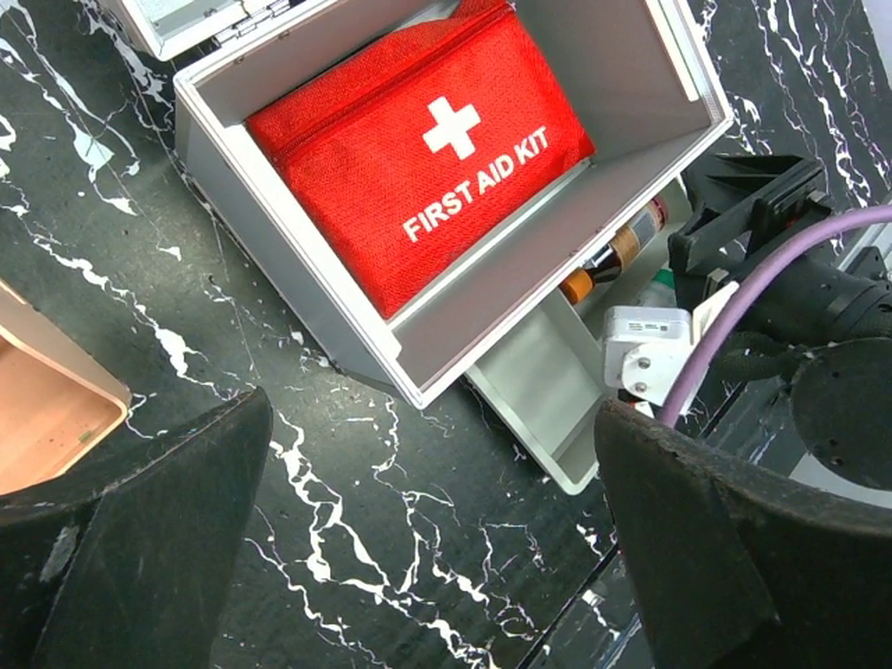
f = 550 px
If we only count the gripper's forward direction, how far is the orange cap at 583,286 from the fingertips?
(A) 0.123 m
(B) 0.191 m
(B)
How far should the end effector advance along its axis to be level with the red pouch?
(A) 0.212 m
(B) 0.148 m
(A)
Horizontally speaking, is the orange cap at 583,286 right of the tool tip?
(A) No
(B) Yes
(B)
